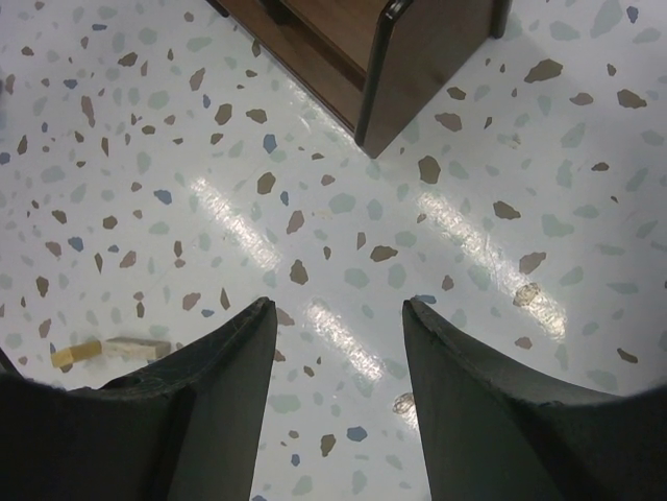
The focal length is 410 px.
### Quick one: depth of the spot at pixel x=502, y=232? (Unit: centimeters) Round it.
29 cm

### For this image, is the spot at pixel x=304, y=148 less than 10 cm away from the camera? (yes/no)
No

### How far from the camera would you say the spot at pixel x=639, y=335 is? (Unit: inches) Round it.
11 in

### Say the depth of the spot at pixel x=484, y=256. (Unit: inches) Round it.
12 in

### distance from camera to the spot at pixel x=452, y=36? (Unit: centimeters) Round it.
24 cm

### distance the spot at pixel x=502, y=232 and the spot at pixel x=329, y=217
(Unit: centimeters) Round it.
13 cm

